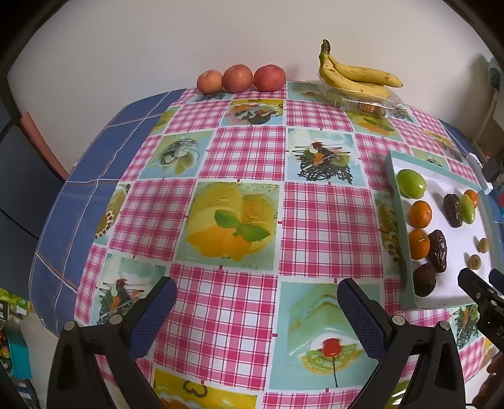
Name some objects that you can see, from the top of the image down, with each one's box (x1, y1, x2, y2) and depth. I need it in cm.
1. yellow banana: [324, 39, 403, 87], 28.2 cm
2. yellow banana: [319, 40, 390, 98], 27.9 cm
3. red apple: [254, 64, 286, 92], 35.5 cm
4. red apple: [222, 64, 253, 93], 36.5 cm
5. red apple: [197, 70, 222, 94], 38.1 cm
6. clear plastic container: [319, 76, 401, 117], 30.1 cm
7. green fruit: [331, 154, 350, 167], 26.5 cm
8. green fruit: [396, 169, 427, 199], 19.9 cm

